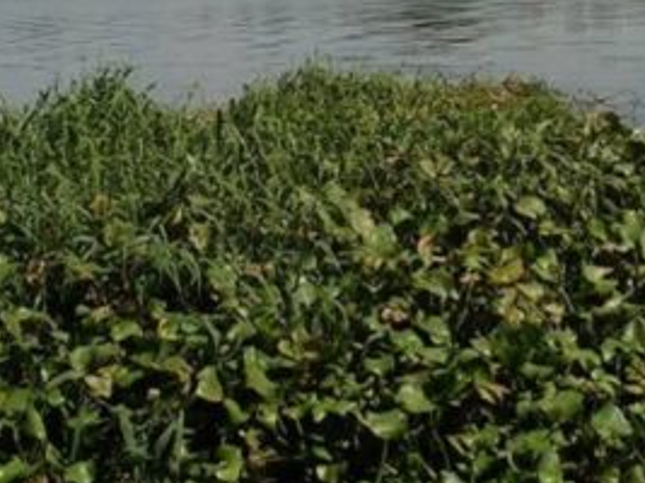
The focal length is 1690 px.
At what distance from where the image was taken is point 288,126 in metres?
9.78

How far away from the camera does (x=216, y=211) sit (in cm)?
734

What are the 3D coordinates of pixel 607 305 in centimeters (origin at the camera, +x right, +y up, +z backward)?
(106, -24, -628)

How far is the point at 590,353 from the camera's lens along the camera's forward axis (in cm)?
596

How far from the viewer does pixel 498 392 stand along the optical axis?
5.72 meters

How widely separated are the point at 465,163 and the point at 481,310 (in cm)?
206

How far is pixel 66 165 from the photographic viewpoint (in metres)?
9.19

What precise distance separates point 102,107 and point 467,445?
222 inches

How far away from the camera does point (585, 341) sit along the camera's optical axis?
6.28 m

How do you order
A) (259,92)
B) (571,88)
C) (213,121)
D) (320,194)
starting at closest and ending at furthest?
(320,194), (213,121), (259,92), (571,88)

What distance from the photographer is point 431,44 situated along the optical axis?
25.2m

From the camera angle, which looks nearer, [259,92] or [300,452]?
[300,452]

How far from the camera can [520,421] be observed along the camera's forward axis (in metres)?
5.75

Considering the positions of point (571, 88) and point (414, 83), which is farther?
point (571, 88)

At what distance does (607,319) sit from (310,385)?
125 centimetres

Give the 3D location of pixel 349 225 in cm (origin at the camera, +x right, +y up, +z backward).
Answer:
(11, 6, -685)

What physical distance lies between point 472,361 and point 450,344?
16 cm

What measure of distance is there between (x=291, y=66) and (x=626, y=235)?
1630 centimetres

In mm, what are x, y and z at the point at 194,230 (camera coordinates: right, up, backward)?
(-510, 46, -6829)

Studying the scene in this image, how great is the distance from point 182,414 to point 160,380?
51 centimetres

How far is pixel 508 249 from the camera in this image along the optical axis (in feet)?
21.7

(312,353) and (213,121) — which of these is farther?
(213,121)

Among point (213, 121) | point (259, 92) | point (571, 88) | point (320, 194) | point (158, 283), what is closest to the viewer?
point (158, 283)
